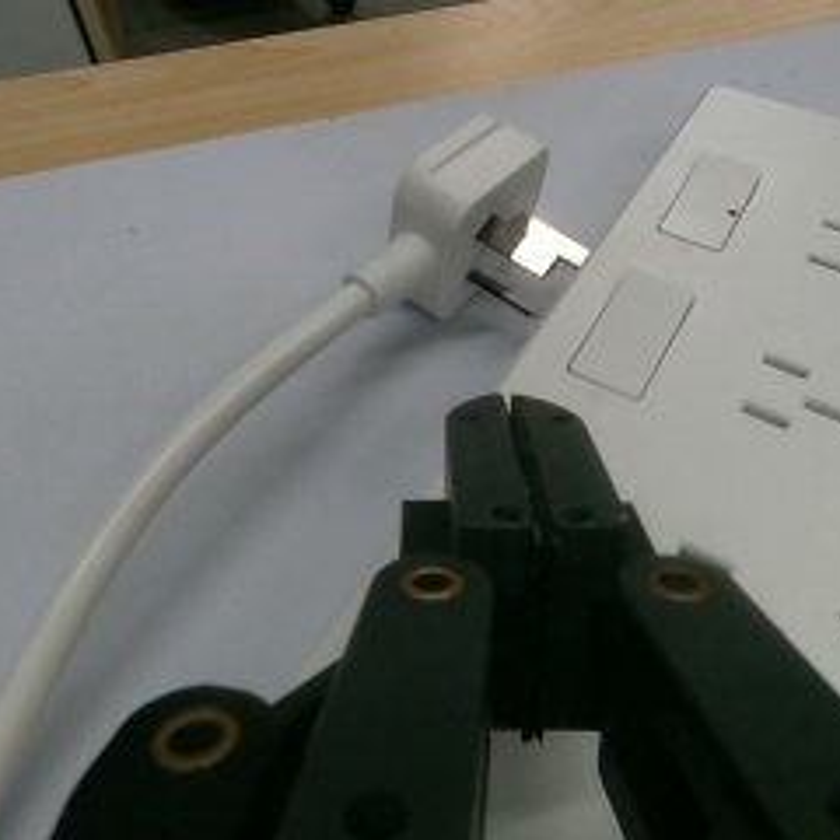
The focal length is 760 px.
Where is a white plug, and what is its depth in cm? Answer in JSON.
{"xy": [470, 183], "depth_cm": 15.1}
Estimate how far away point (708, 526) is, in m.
0.115
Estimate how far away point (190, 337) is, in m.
0.173
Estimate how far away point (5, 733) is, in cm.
10.9
